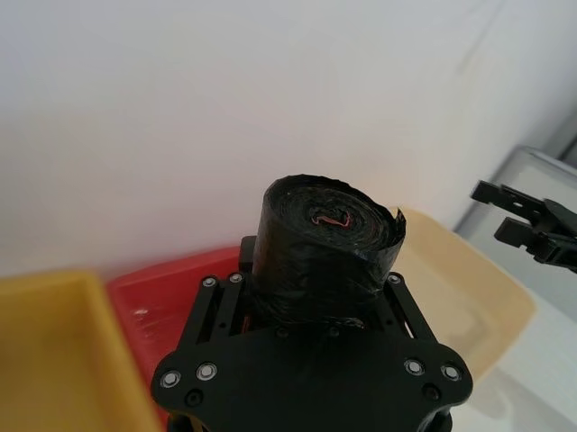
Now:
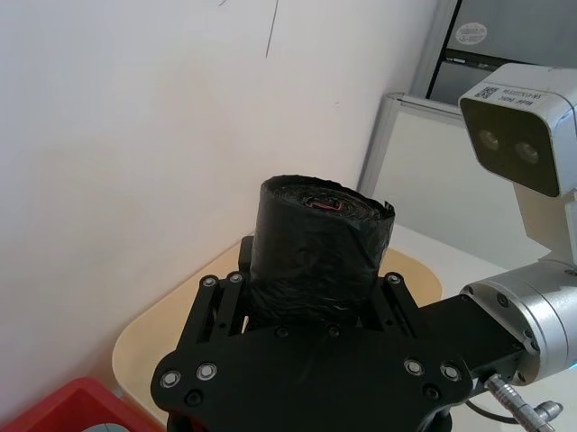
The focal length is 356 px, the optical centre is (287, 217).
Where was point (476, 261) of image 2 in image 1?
[566, 321]
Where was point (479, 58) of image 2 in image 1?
out of view
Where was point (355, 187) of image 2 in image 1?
[460, 221]
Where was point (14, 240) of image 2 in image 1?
[289, 137]
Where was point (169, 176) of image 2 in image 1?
[365, 138]
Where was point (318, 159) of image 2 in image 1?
[447, 178]
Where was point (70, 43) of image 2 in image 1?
[372, 30]
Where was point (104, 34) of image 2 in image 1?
[387, 29]
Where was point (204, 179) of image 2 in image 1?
[380, 151]
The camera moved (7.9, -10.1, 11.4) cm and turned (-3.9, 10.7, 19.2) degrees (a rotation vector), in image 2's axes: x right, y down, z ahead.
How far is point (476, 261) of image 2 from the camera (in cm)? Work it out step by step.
In image 1: (566, 321)
Lens distortion: small
With the camera's turn undone = (566, 321) rotated by (3.9, -10.7, -19.2) degrees = (482, 210)
Disparity in y = 210 - 261 = -51 px
Pixels from centre = 210 - 217 = -7 px
Depth = (focal length · move down - pixels from centre · move ahead) / disparity = (356 · (-10.1) - (-7) · 11.4) / (-51) = (-3595.6 - (-79.8)) / (-51) = -3515.8 / (-51) = 68.9 cm
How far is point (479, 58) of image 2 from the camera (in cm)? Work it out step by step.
In image 1: out of view, so can't triangulate
Depth ≈ 91.5 cm
